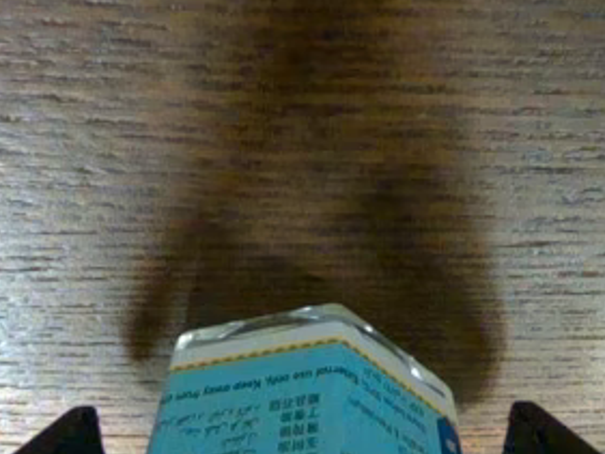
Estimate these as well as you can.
- Estimate the camera's range to point (479, 177).
A. 4.2 centimeters
B. 8.5 centimeters
- B
- Depth reading at point (498, 394)?
A. 21.5 centimeters
B. 10.4 centimeters
C. 44.4 centimeters
D. 91.6 centimeters
- B
- What distance separates point (509, 123) from point (479, 177)?
- 0.8 centimeters
- Estimate depth: point (95, 147).
A. 4.7 centimeters
B. 15.4 centimeters
C. 8.5 centimeters
D. 2.6 centimeters
- C
